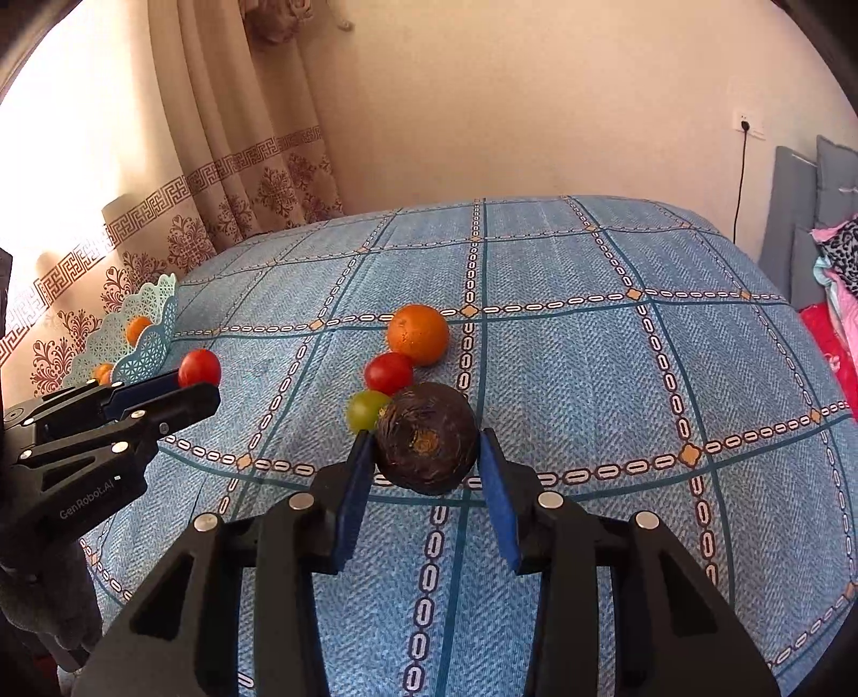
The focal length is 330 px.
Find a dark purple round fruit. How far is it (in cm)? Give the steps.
Pixel: (427, 436)
Opposite edges: (427, 382), (427, 494)
Size in the image = 494 - 382 = 112 px
Real size ≈ 4.1 cm
Distance = focal length * real size / size in the image = 330 * 4.1 / 112 = 12.1 cm
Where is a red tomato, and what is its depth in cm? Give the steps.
Pixel: (389, 373)
Opposite edges: (367, 386), (410, 360)
Size in the image = sqrt((410 - 367)^2 + (386 - 360)^2) = 50 px
Real size ≈ 2.8 cm
Distance = focal length * real size / size in the image = 330 * 2.8 / 50 = 18.5 cm
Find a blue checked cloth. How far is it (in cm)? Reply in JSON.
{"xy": [630, 356], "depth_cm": 17.6}
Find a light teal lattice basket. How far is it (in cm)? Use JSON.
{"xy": [159, 337], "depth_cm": 24.0}
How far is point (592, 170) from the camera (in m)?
0.837
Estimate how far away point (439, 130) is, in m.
0.857
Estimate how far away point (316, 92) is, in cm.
78.9
